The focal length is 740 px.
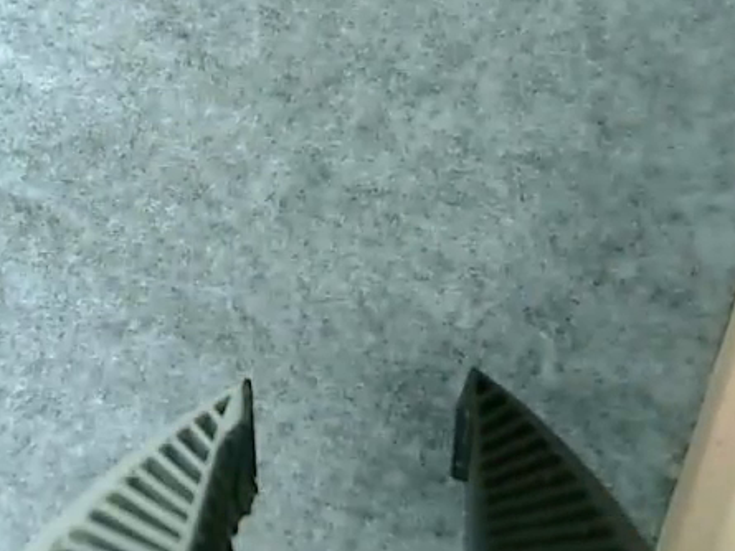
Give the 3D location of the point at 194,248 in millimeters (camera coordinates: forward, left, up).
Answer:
(197, 46, 7)

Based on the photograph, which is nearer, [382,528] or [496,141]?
[382,528]

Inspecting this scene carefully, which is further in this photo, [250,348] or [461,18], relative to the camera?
[461,18]

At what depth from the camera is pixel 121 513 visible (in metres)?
0.093

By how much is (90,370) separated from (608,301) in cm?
13.7

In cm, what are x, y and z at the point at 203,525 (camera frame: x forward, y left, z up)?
(9.3, 2.1, -3.2)

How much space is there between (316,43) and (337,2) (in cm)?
1.4

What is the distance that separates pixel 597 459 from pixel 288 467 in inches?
3.13

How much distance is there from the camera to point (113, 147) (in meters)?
0.200

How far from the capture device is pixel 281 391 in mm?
191

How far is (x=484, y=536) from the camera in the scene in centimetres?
9.3

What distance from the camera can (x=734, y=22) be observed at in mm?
221

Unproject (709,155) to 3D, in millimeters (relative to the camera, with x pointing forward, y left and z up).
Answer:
(213, -94, 33)

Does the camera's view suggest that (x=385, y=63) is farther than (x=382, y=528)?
Yes

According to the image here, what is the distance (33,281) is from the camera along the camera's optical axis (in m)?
0.192

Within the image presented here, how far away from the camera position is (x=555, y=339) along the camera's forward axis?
19.9 cm

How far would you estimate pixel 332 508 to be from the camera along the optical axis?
0.186 m

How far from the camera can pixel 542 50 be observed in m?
0.215

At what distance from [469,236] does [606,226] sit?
37mm

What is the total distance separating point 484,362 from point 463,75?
0.080 metres

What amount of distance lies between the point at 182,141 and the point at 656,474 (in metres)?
0.152
